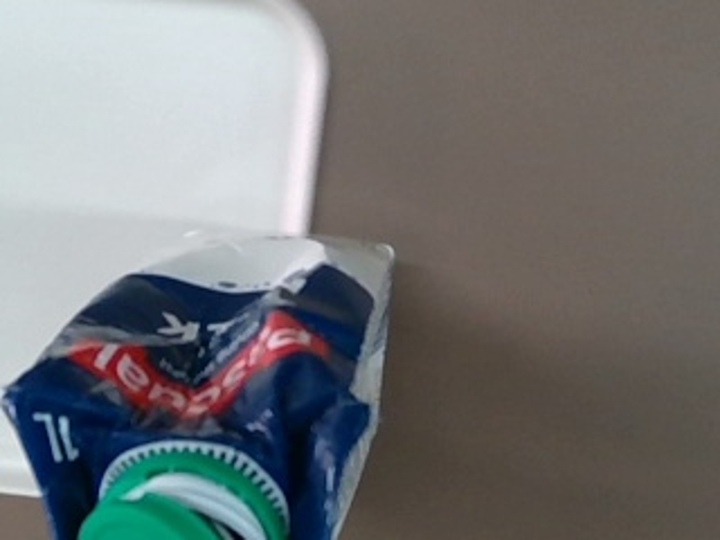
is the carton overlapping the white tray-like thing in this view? Yes, the carton covers part of it.
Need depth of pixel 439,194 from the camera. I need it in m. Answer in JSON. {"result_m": 0.360}
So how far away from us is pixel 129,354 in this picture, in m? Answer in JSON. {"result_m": 0.140}
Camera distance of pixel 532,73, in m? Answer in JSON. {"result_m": 0.355}
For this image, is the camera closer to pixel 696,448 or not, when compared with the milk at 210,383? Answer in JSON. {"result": false}
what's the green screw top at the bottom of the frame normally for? Closing and resealing the carton
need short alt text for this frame Crumpled drink carton by a white tray
